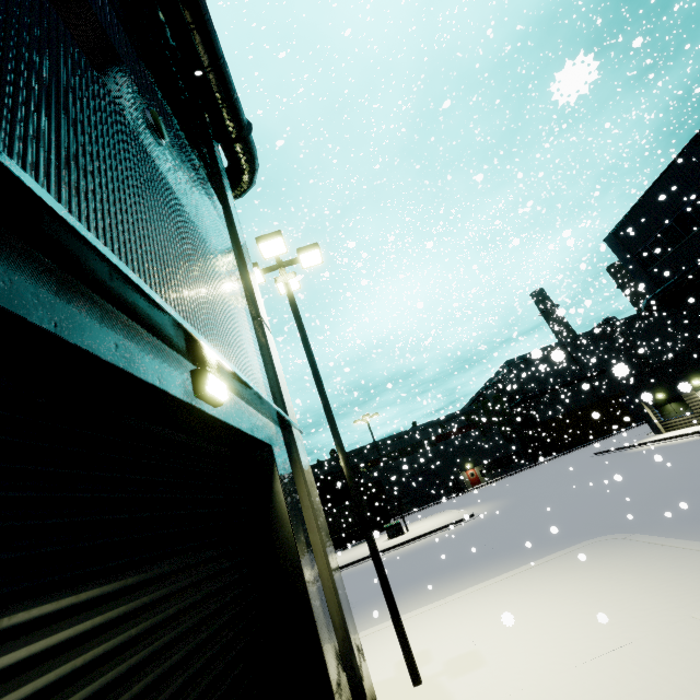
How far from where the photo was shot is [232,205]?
31.7 feet

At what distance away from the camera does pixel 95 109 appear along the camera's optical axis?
3.32 m

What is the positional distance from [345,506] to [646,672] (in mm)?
35100

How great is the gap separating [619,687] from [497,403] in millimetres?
54625

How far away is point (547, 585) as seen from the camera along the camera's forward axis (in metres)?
8.30

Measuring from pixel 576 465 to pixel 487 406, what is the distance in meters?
23.0

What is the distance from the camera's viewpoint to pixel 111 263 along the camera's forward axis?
2129 mm

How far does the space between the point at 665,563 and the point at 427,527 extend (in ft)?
69.9

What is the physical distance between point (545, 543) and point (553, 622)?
715 cm

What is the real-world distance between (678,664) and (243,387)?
6.57 metres

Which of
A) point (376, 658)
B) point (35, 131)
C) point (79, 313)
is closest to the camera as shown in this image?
point (79, 313)

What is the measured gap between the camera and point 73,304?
2.05 meters

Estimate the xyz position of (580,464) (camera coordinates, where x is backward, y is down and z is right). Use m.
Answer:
(-32.06, 10.47, 21.09)

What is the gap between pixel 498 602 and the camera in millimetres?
8422

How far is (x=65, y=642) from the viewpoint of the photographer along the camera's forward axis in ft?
5.51

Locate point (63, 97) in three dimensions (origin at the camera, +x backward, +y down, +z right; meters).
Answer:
(-2.79, -2.01, -2.28)

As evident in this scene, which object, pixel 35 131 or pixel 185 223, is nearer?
pixel 35 131

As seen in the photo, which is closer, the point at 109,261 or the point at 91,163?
the point at 109,261

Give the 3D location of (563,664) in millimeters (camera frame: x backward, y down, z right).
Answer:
(-5301, 4762, 3238)

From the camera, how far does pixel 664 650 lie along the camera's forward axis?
189 inches

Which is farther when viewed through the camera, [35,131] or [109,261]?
[35,131]

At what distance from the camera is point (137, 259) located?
309 centimetres

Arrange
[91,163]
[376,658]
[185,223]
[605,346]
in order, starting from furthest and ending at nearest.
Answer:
1. [605,346]
2. [376,658]
3. [185,223]
4. [91,163]
